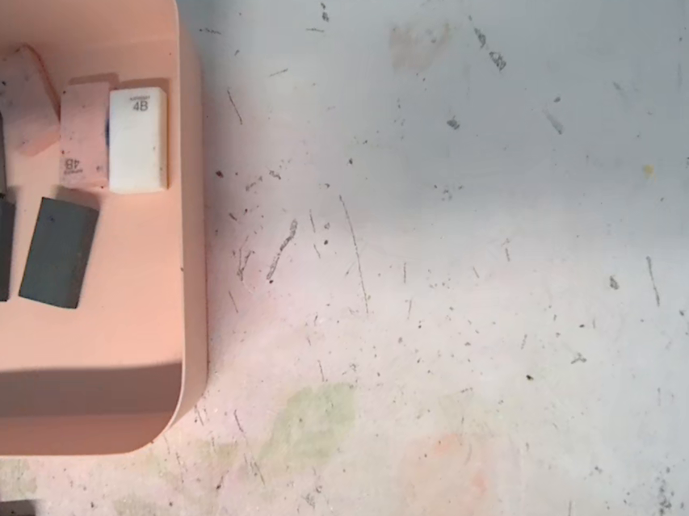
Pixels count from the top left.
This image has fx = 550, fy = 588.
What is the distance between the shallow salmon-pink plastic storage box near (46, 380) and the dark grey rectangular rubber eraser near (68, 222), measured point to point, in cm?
7.1 cm or so.
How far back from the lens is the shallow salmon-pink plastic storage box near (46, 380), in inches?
Roughly 10.2 in from the viewpoint.
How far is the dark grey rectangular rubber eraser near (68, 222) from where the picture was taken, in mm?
It's 257 mm away.
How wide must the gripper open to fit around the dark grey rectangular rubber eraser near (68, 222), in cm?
It's about 2.8 cm across.
